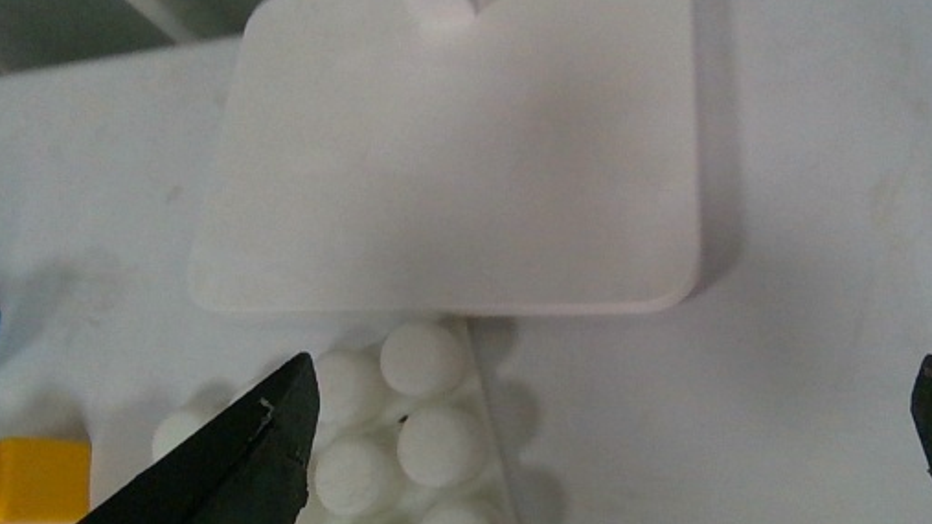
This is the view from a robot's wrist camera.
Prompt: Before grasping the yellow block, what lateral and vertical alignment move is needed in millimeters? Just the number. Positive means right and down.
Response: [-204, +157]

Prompt: In the approach direction, what's the distance between the fingertips and the yellow block in millimeters? Just the number.
Response: 106

